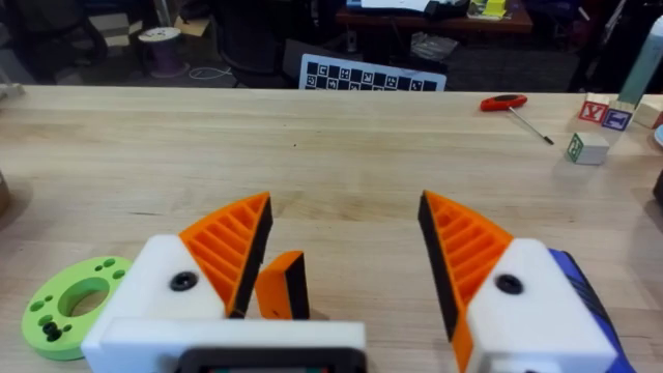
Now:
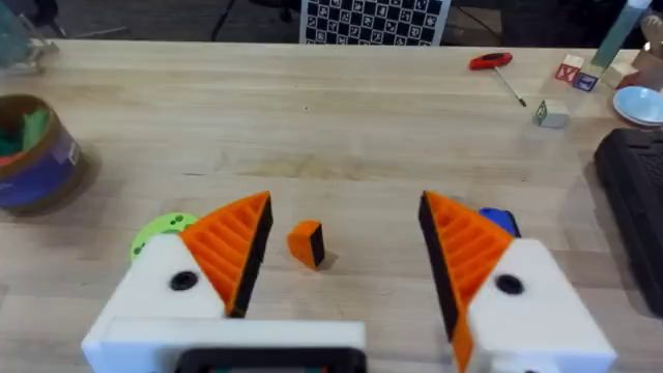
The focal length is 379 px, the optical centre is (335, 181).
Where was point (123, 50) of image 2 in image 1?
[96, 94]
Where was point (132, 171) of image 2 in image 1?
[66, 210]
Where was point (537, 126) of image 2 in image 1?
[572, 164]
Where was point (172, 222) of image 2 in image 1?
[97, 267]
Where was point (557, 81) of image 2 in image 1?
[583, 121]
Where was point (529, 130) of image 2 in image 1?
[564, 167]
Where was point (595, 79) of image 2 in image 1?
[628, 115]
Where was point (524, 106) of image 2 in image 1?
[551, 144]
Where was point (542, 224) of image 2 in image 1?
[609, 274]
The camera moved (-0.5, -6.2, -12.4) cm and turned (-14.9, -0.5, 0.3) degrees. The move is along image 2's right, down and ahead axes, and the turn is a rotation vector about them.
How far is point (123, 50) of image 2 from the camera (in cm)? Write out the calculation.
Same point in image 1: (96, 94)
Lens distortion: small
Corrected for the turn = (96, 94) rotated by (14.9, 0.5, -0.3) degrees = (76, -17)
Parallax in y = -17 − 50 = -67 px
Pixels from centre = -17 − 181 = -198 px
Depth = (focal length × move down − pixels from centre × move ahead) ÷ parallax = (379 × (-6.2) − (-198) × (-12.4)) ÷ (-67) = (-2349.8 − 2455.2) ÷ (-67) = -4805 ÷ (-67) = 71.7 cm
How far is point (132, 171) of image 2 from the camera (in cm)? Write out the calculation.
Same point in image 1: (66, 210)
Lens distortion: small
Corrected for the turn = (66, 210) rotated by (14.9, 0.5, -0.3) degrees = (67, 112)
Parallax in x = 67 − 132 = -65 px
Pixels from centre = 67 − 335 = -268 px
Depth = (focal length × move right − pixels from centre × move ahead) ÷ parallax = (379 × (-0.5) − (-268) × (-12.4)) ÷ (-65) = (-189.5 − 3323.2) ÷ (-65) = -3512.7 ÷ (-65) = 54.0 cm
